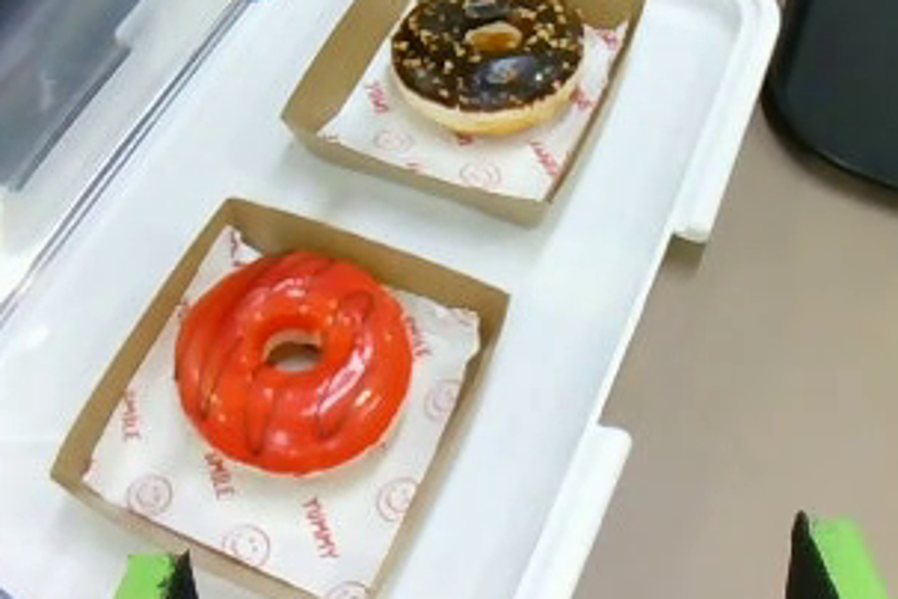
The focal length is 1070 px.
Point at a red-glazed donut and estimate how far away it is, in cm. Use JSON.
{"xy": [283, 422], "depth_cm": 39.0}
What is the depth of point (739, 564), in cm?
39.3
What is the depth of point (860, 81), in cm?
52.6
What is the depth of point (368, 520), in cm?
40.1
